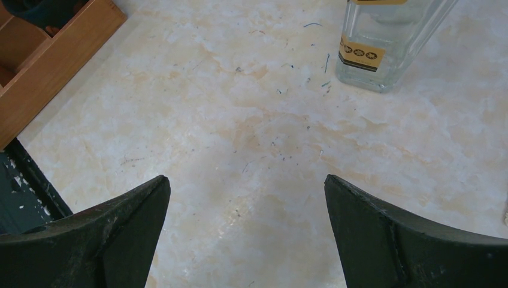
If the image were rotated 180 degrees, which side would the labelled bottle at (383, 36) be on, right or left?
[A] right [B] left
B

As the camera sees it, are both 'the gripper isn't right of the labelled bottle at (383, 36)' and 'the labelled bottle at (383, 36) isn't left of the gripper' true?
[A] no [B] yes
B

